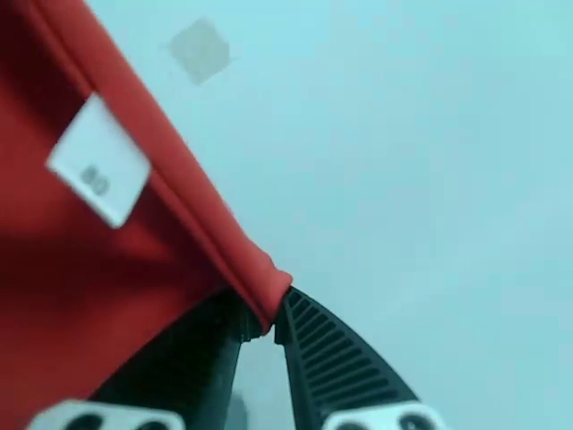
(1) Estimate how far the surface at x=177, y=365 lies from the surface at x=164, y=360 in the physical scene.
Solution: 0.4 centimetres
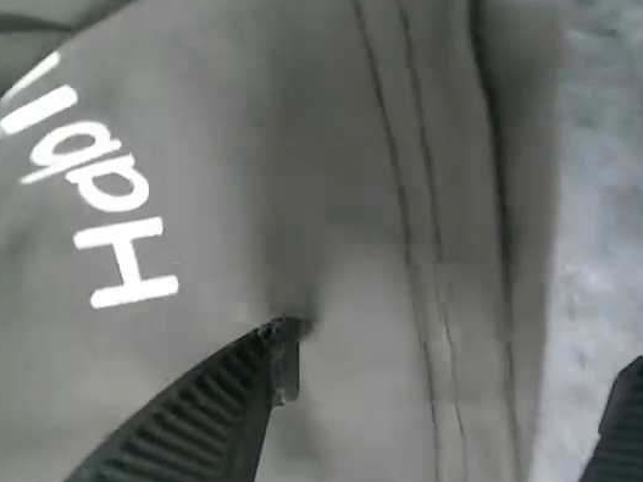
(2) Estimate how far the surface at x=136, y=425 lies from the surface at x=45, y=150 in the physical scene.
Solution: 7.2 centimetres
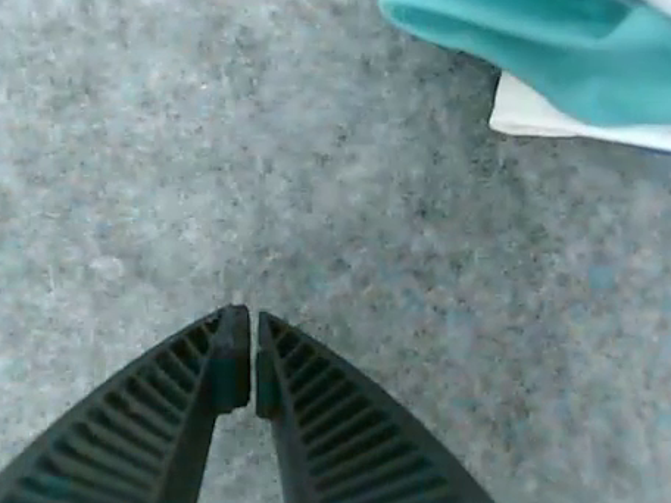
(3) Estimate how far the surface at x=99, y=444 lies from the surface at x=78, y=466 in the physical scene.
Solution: 0.5 centimetres
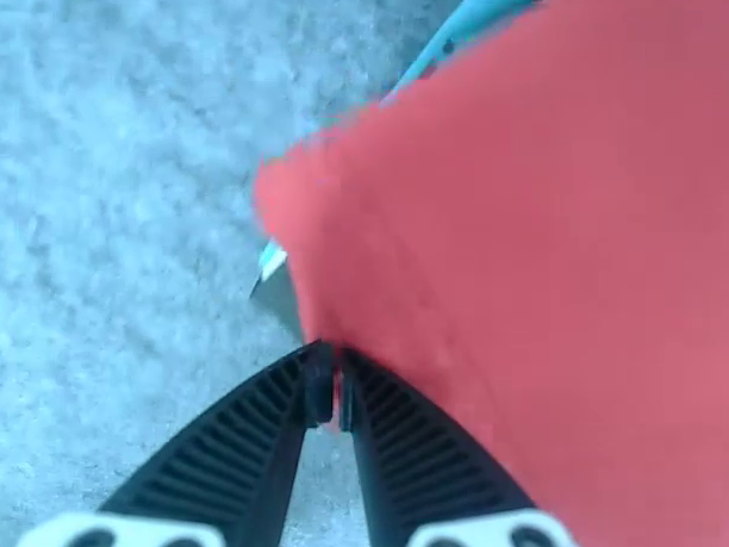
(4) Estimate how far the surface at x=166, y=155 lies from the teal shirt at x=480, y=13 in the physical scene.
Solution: 10.4 centimetres
